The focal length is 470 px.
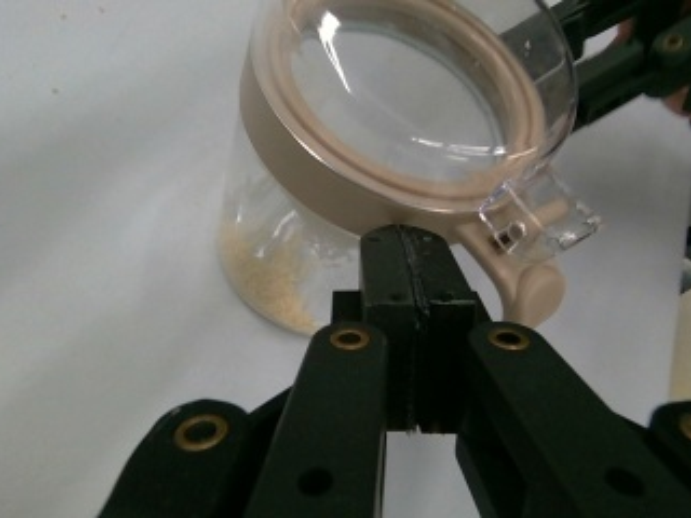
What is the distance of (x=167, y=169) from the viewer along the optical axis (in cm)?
18.9

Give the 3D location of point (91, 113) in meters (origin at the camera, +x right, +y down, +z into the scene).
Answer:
(-0.102, -0.059, 0.190)

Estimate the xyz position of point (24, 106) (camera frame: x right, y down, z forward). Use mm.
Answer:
(-124, -59, 182)

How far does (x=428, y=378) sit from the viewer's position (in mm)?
83

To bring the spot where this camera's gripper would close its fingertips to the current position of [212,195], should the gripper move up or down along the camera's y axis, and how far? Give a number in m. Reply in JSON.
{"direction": "up", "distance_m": 0.028}

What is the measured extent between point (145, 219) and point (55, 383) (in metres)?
0.064

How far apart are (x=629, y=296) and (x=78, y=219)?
0.256 meters

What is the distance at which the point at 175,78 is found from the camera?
211 mm

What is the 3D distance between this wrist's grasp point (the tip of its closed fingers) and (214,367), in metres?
0.083

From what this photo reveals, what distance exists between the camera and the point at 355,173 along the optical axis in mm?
101

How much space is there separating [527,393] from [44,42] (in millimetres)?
231

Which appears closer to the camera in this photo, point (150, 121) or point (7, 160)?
point (7, 160)

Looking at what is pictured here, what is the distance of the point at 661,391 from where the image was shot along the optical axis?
220mm

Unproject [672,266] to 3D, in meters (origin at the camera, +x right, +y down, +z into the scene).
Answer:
(0.185, 0.004, 0.260)

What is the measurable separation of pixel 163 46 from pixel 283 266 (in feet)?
0.404

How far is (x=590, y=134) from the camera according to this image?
11.32 inches

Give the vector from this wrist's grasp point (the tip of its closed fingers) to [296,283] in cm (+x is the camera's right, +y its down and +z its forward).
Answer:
(-3.0, 0.7, 6.8)

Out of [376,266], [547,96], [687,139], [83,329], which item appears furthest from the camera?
[687,139]

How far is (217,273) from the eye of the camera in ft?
0.579

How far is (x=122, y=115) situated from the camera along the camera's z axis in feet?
0.636

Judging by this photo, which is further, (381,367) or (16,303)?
(16,303)

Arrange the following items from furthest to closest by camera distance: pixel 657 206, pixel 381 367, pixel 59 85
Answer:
1. pixel 657 206
2. pixel 59 85
3. pixel 381 367

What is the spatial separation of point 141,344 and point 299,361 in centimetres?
5.4

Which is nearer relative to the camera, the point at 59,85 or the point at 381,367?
the point at 381,367

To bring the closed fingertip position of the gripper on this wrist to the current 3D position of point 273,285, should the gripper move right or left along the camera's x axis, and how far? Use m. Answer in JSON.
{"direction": "left", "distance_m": 0.039}

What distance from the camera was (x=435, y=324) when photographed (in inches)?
3.19

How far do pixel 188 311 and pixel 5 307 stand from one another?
0.056m
